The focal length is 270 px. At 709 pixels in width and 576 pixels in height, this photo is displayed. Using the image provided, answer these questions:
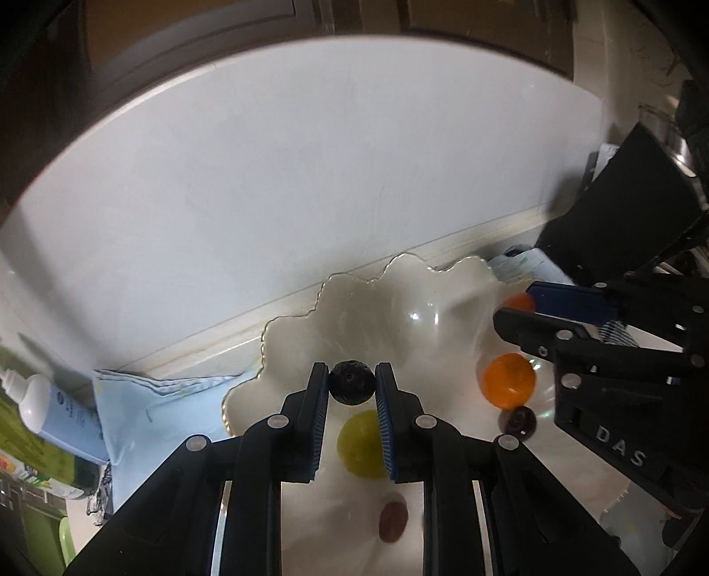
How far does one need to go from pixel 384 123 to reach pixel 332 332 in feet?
0.525

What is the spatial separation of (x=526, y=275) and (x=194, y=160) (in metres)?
0.306

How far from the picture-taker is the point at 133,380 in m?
0.186

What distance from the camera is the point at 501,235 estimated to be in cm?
27.7

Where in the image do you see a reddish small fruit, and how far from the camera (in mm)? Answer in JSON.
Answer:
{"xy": [393, 521], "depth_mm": 133}

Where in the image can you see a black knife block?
[629,212]

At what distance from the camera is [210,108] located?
107 millimetres

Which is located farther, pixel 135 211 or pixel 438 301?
pixel 438 301

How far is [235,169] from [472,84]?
0.189 metres

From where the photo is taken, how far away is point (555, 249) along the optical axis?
0.903 feet

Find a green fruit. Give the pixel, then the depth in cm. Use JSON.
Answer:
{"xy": [359, 445], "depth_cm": 14.7}

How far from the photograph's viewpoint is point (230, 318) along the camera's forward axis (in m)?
0.217

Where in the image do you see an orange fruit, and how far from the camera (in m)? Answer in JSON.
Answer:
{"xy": [509, 386], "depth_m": 0.170}

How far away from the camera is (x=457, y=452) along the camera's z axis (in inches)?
2.48

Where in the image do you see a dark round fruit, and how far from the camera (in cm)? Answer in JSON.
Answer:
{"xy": [517, 420], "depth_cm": 15.9}

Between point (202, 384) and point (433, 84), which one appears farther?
point (202, 384)

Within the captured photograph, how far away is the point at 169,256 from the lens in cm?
15.6

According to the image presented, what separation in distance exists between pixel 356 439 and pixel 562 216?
0.329 m

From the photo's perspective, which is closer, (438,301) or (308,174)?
(308,174)

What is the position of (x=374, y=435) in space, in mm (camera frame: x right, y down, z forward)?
(14, 80, 149)

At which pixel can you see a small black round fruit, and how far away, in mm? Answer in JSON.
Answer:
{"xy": [353, 386], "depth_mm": 115}

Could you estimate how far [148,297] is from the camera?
0.166 metres

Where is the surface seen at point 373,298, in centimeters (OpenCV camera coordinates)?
(1.8, -0.2, 22.3)
